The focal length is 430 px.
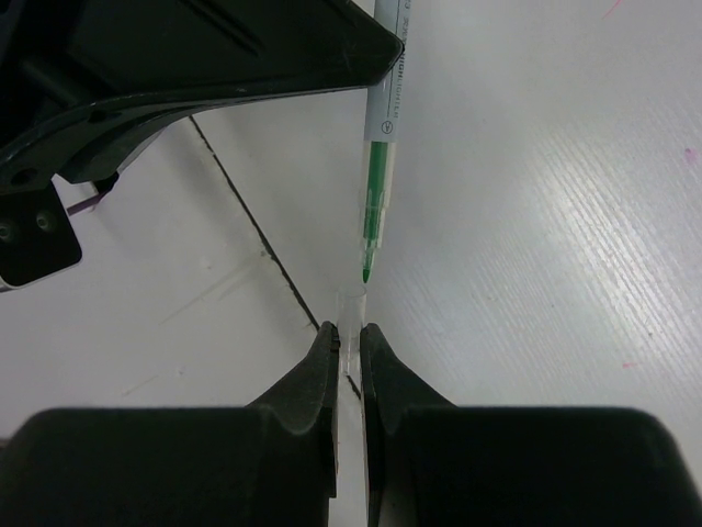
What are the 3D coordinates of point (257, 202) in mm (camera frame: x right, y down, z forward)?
(-76, -49, 331)

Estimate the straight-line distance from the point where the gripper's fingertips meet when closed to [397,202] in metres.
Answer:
0.163

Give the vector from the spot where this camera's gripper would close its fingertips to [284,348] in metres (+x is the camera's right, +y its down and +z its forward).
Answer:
(-0.056, 0.043, 0.201)

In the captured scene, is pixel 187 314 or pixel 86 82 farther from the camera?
pixel 187 314

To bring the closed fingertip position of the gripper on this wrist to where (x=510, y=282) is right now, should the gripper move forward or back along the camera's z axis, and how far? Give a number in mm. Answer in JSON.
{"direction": "forward", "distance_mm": 132}

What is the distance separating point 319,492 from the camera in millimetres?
61

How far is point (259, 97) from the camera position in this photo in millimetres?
118

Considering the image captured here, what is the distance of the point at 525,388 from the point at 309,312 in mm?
165

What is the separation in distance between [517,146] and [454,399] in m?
0.178

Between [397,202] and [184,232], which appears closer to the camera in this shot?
[397,202]

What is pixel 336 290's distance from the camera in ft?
1.061

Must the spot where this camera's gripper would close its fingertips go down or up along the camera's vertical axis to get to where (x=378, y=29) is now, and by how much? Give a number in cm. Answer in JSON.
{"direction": "up", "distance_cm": 8.3}

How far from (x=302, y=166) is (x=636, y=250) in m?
0.223

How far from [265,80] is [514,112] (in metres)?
0.192

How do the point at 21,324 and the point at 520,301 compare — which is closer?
the point at 520,301

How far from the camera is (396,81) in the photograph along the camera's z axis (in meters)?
0.118

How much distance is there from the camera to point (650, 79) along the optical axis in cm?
23.3

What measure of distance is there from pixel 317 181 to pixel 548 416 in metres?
0.289

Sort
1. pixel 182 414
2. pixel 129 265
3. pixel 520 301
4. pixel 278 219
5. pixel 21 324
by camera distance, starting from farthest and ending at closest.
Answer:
pixel 21 324 > pixel 129 265 > pixel 278 219 > pixel 520 301 > pixel 182 414

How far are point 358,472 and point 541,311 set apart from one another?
19.7 centimetres

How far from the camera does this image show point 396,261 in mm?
304

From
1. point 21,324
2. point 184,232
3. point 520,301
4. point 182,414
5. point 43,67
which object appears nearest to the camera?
point 182,414

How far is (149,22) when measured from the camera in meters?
0.110

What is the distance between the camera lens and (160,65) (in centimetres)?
11.3

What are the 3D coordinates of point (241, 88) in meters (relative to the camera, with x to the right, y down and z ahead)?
(-0.030, -0.047, 0.114)

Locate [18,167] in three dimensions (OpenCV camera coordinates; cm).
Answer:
(-9.3, -2.7, 11.7)

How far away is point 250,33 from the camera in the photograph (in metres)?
0.110
